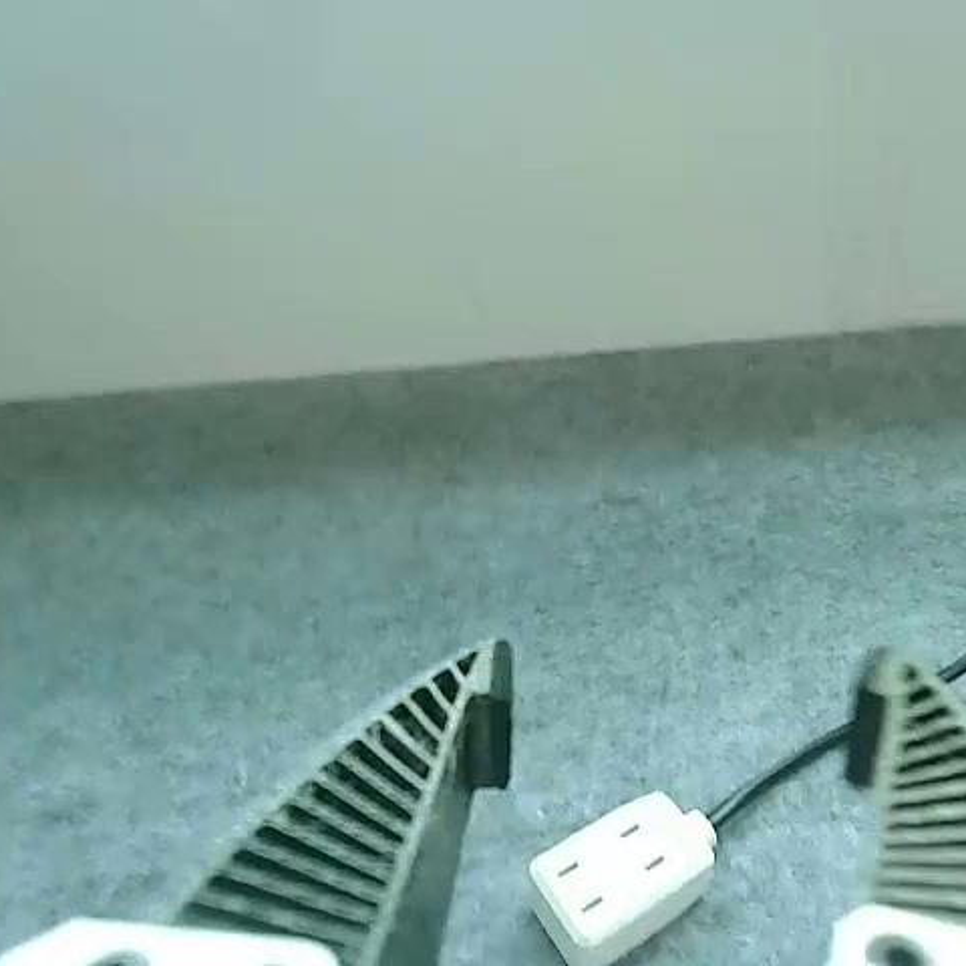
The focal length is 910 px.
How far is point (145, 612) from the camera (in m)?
0.341
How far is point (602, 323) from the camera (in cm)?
52.5
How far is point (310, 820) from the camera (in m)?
0.089
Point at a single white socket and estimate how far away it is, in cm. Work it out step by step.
Position in the image: (624, 870)
Opposite edges: (546, 928), (707, 821)
Size in the image = √((707 − 546)² + (928 − 821)²) = 193 px
Actual size ≈ 5.1 cm
Depth = focal length × actual size / size in the image = 910 × 5.1 / 193 = 24.0 cm
